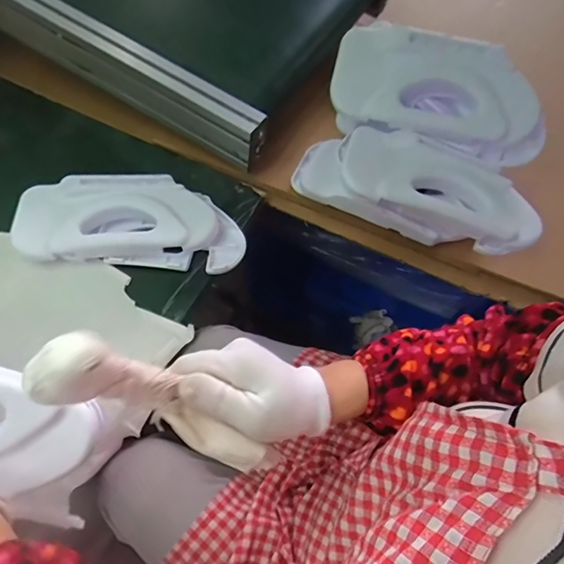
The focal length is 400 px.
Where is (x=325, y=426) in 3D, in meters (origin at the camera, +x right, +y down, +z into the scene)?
(0.032, 0.106, 0.297)

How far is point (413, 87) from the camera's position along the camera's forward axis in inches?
19.73

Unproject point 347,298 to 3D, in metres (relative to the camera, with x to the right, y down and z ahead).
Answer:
(0.148, 0.037, 0.906)

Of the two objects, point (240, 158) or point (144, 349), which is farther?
point (240, 158)

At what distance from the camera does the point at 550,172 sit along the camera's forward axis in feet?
2.550

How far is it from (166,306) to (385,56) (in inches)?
16.70

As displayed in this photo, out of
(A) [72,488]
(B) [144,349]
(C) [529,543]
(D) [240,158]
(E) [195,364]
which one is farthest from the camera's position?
(D) [240,158]

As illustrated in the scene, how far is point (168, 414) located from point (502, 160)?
19.90 inches

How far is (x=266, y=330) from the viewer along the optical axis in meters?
1.017

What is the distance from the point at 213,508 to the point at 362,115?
20.10 inches

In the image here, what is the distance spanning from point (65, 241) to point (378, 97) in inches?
17.41

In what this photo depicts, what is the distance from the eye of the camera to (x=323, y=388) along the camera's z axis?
0.299 meters

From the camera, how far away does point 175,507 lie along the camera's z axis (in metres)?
0.438

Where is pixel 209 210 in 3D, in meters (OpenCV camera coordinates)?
(-0.099, -0.097, 0.550)

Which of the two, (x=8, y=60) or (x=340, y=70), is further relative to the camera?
(x=8, y=60)

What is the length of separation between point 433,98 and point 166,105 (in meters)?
0.368

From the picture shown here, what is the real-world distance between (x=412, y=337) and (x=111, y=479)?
0.356 meters

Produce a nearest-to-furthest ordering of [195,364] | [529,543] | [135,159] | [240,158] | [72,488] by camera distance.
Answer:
[529,543] → [195,364] → [72,488] → [240,158] → [135,159]

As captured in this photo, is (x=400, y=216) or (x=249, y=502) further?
(x=400, y=216)

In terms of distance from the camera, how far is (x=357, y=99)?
0.532m

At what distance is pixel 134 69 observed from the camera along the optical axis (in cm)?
55.5

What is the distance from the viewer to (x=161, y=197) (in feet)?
1.747

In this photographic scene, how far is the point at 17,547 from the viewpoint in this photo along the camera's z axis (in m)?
0.293
